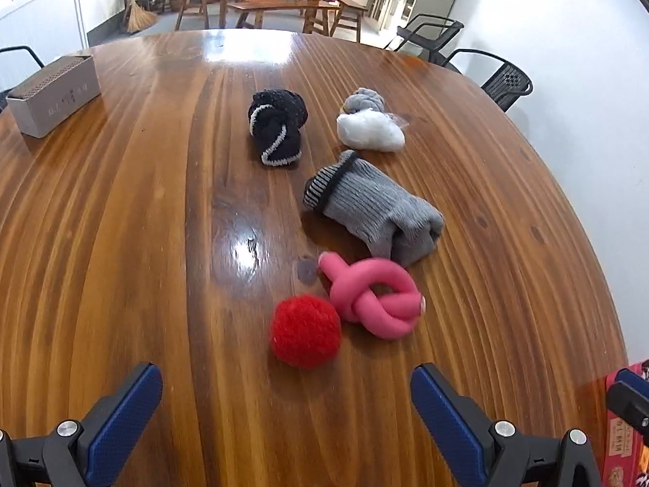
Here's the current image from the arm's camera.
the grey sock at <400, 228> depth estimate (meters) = 0.169
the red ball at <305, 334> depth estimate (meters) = 0.146
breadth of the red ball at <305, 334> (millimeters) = 36
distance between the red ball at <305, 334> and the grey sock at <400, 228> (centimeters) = 8.6
